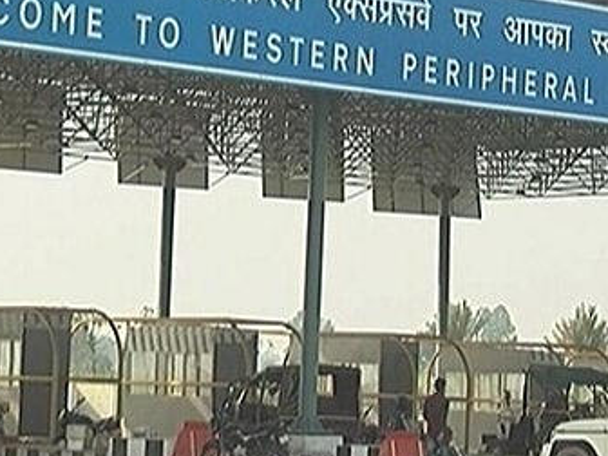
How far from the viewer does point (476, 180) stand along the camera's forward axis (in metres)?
46.5

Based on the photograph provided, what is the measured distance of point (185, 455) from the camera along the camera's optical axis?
31.4 metres

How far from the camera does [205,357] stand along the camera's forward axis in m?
36.2

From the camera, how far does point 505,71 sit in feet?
104

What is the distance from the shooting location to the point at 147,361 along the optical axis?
119 feet

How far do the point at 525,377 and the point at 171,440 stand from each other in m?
7.67

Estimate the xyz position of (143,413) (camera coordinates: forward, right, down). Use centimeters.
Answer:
(3576, -250, 289)

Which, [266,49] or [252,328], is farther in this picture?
[252,328]

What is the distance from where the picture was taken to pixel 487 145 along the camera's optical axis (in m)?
43.4

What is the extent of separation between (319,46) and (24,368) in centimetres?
806

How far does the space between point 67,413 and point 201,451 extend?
3856mm

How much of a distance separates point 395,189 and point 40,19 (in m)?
21.1

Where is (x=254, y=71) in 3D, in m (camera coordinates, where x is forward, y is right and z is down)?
(29.35, -0.64, -2.01)

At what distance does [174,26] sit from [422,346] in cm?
1136

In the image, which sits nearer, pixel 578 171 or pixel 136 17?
pixel 136 17

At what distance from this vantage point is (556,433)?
30646 mm

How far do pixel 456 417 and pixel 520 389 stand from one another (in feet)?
5.88

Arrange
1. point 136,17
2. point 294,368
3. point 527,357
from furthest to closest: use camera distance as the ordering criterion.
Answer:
point 527,357 > point 294,368 > point 136,17

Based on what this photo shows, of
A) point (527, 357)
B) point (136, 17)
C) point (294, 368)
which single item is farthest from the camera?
point (527, 357)

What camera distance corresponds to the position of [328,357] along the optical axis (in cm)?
4002

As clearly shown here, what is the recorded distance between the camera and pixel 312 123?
32.5 meters

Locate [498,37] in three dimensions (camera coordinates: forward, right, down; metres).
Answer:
(31.81, 2.71, -2.66)

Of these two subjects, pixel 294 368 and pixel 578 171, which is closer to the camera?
pixel 294 368
